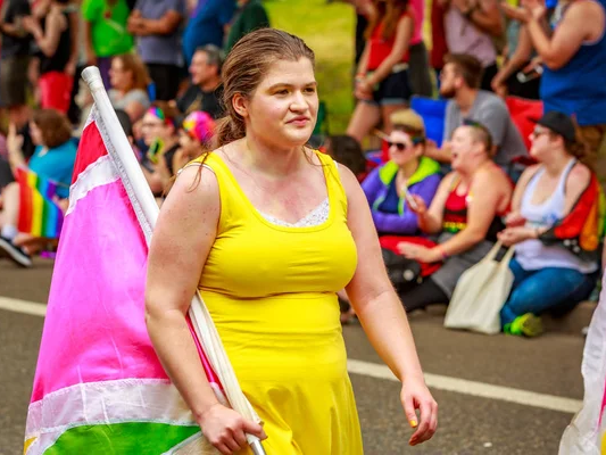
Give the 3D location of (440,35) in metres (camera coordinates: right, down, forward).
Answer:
(1.12, -1.56, 10.60)

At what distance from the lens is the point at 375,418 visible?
19.5 feet

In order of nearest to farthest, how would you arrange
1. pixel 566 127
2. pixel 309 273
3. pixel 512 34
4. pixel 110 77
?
pixel 309 273, pixel 566 127, pixel 512 34, pixel 110 77

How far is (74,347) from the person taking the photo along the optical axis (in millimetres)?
3371

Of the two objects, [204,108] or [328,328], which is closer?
[328,328]

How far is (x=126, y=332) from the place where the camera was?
10.8 ft

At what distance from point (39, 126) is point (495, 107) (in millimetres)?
4145

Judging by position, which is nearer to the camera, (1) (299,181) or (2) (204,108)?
(1) (299,181)

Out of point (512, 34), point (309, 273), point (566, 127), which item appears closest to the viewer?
point (309, 273)

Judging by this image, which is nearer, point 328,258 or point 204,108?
point 328,258

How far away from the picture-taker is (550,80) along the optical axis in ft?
29.0

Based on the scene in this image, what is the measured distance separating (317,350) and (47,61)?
1099cm

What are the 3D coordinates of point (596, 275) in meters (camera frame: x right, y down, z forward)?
(1.81, 0.30, 8.01)

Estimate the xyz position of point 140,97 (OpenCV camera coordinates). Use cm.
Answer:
(-147, -118, 1178)

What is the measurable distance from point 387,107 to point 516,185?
2.24 metres

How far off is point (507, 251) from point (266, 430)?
5.19 m

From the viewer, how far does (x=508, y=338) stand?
305 inches

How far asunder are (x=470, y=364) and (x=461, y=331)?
922mm

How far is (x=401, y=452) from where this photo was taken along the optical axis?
546cm

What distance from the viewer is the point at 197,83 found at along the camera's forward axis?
10.9 meters

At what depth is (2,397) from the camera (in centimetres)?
629

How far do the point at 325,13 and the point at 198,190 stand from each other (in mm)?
14711

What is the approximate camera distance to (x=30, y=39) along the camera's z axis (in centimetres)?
1406
